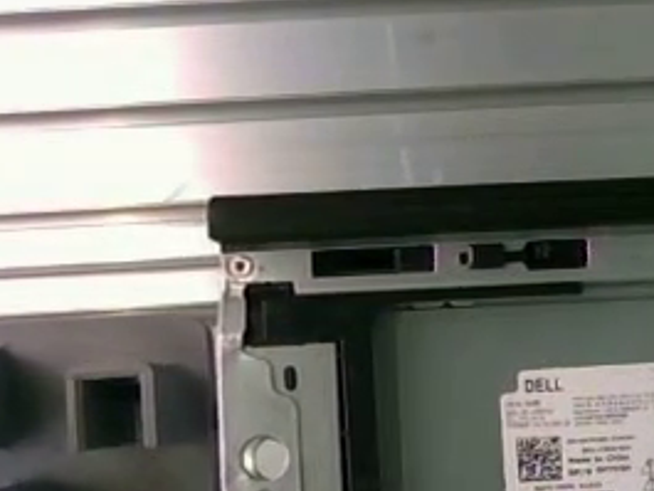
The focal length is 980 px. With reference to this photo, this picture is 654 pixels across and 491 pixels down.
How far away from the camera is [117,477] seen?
37.8 cm

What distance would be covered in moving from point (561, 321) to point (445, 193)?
0.039 meters

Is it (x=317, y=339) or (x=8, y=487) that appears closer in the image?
(x=317, y=339)

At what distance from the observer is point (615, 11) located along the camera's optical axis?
388mm

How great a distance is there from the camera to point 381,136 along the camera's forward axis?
0.391 m

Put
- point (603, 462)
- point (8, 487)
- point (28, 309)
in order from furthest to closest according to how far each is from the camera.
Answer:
point (28, 309)
point (8, 487)
point (603, 462)

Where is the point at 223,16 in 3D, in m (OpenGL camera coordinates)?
(-0.039, 0.089, -0.404)

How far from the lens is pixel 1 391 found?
14.95 inches

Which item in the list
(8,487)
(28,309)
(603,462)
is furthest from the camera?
(28,309)

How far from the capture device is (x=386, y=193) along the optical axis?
21.5 centimetres

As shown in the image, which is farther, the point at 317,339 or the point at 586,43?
the point at 586,43

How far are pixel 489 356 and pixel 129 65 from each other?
9.41 inches

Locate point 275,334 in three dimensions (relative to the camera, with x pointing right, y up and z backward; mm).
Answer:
(-11, -19, -213)

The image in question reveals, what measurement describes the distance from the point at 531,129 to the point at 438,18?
58 millimetres

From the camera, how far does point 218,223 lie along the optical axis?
0.700 feet

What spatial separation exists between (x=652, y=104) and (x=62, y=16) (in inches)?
9.26

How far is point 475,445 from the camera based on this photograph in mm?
215

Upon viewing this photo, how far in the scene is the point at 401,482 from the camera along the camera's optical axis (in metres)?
0.215

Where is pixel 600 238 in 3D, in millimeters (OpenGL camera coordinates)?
(60, 2, -209)

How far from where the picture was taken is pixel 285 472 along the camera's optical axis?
0.679 feet

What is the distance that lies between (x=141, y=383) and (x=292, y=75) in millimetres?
137
